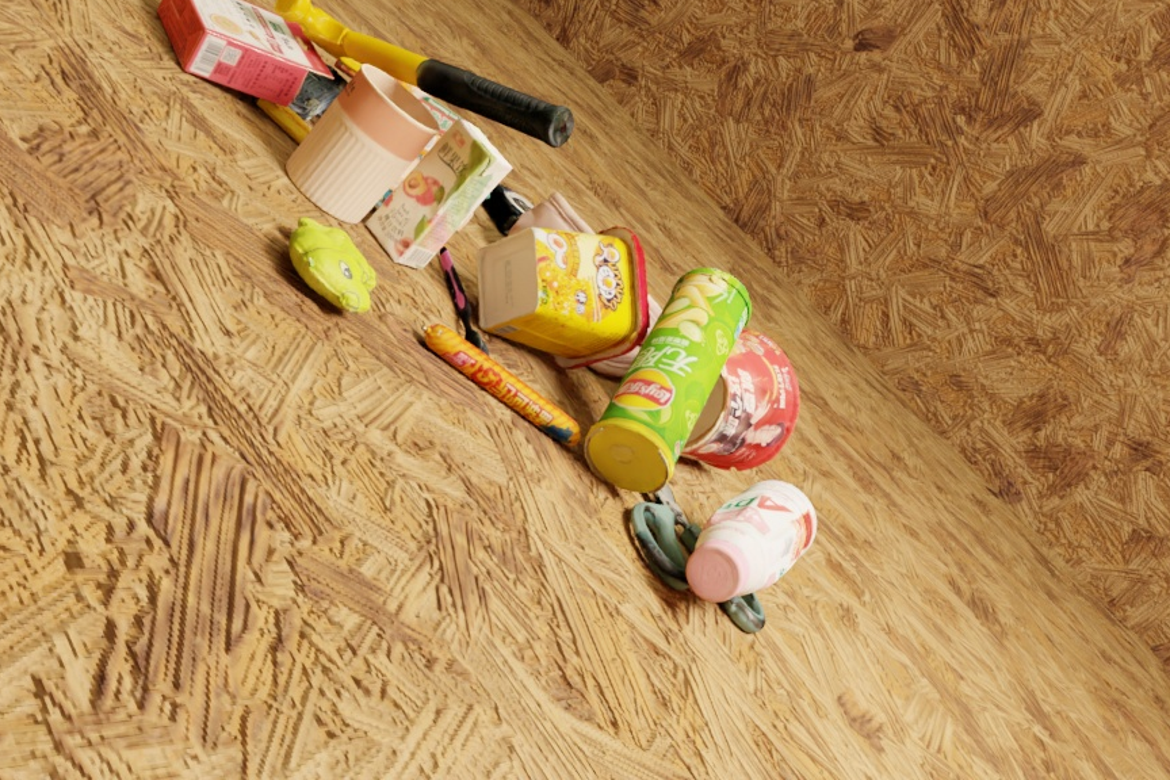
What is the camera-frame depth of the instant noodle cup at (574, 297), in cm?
107.3
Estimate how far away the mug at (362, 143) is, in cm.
103.2
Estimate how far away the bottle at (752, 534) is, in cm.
93.7
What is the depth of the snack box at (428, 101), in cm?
122.0
